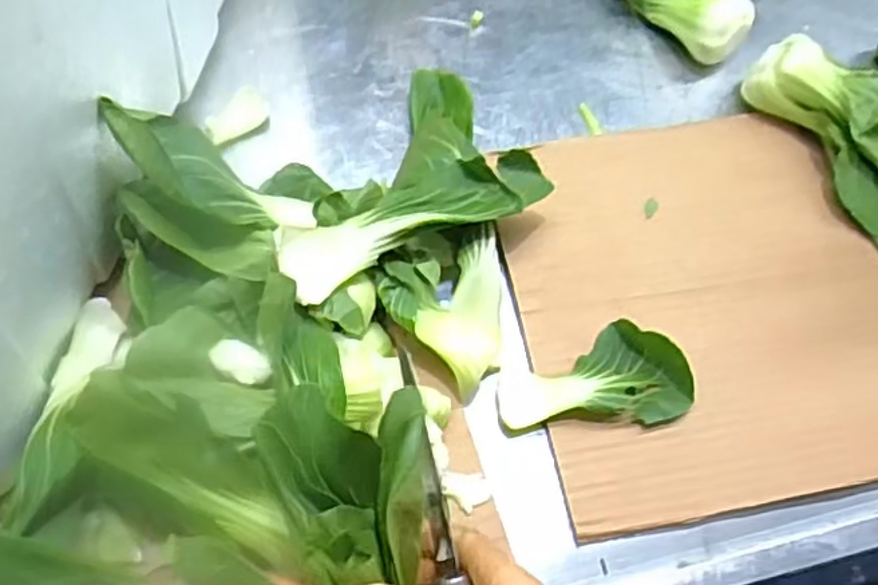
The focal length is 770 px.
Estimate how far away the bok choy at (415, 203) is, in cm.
51.1
